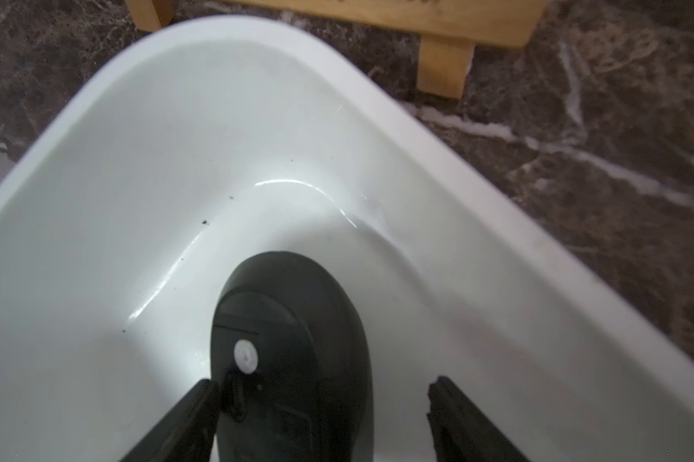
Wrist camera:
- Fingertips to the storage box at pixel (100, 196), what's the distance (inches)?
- 3.8 inches
